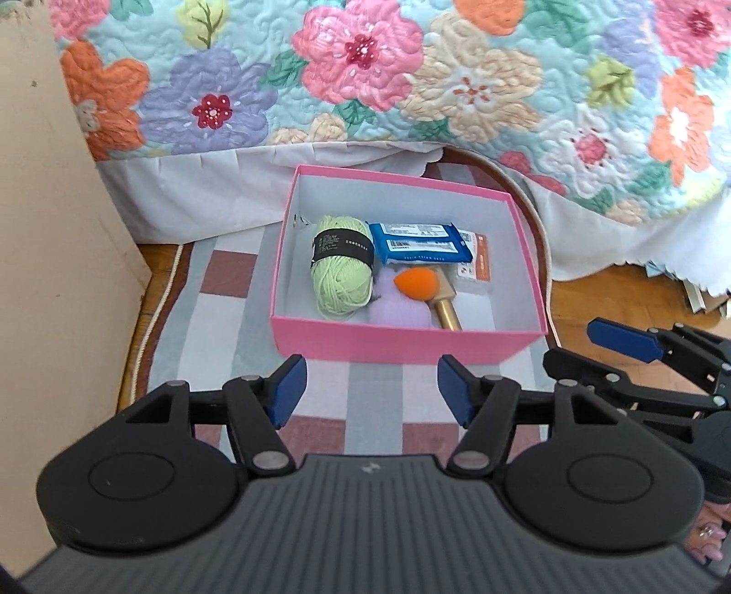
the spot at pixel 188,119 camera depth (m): 0.32
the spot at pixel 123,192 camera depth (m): 0.34
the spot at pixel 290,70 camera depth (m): 0.34
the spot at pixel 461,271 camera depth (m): 0.44
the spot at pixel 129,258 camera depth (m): 0.34
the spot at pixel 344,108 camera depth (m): 0.39
